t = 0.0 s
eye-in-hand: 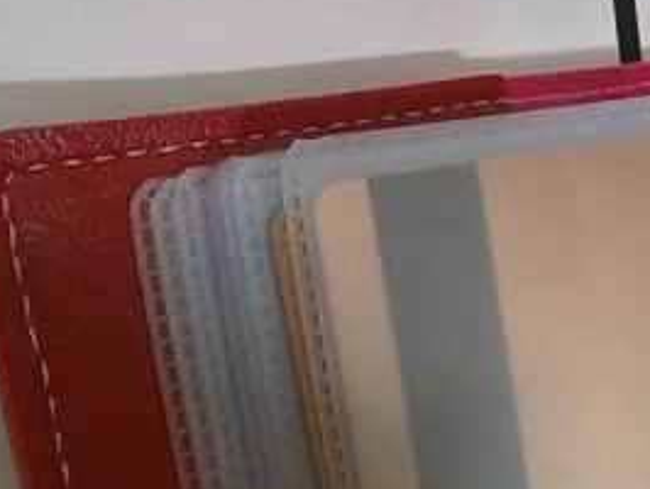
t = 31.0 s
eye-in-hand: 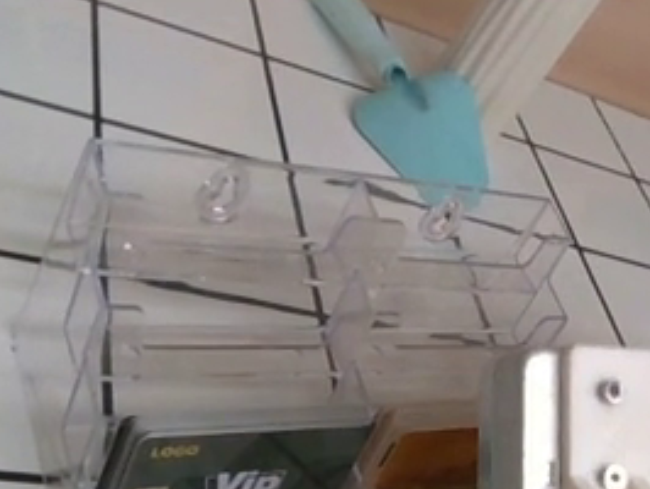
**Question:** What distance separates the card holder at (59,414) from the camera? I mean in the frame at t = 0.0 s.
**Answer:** It's roughly 8.5 centimeters from the lens.

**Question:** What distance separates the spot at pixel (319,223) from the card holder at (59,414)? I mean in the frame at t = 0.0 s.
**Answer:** Straight line: 2.8 centimeters.

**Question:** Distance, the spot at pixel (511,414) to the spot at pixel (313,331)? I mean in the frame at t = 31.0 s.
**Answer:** It comes to 21.4 centimeters.

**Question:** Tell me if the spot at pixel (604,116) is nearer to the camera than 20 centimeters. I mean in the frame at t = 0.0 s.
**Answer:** yes

